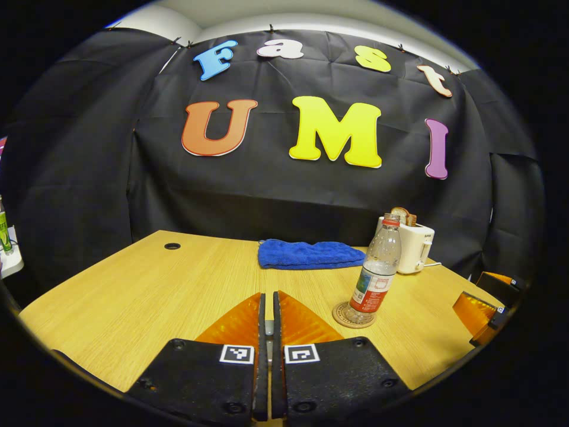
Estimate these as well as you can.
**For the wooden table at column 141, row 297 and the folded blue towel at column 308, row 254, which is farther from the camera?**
The folded blue towel.

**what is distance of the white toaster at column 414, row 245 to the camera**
Approx. 0.449 m.

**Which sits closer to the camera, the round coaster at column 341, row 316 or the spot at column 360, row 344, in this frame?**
The spot at column 360, row 344.

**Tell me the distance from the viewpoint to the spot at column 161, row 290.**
Approx. 0.298 m.

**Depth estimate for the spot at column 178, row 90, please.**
Approx. 0.612 m.

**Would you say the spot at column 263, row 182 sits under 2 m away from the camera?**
Yes.

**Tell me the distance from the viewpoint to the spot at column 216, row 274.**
Approx. 0.420 m.

